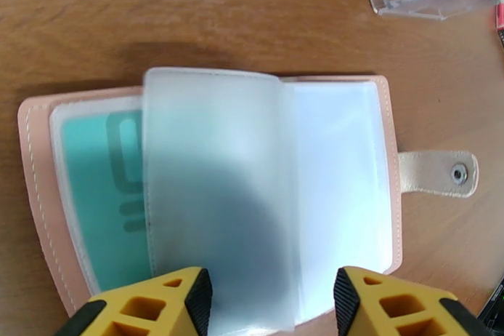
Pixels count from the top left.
Query: Do you know how far the fingertips are from the teal-looking card near (98, 201)?
Result: 0.064 metres
